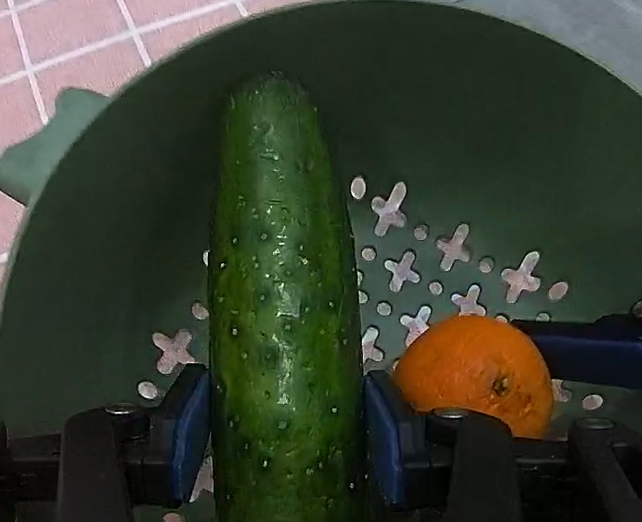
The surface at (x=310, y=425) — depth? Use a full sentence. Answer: In this image, the depth of the surface at (x=310, y=425) is roughly 5.2 inches.
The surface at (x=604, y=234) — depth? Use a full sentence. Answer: In this image, the depth of the surface at (x=604, y=234) is roughly 7.8 inches.
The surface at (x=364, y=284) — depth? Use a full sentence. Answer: In this image, the depth of the surface at (x=364, y=284) is roughly 8.9 inches.
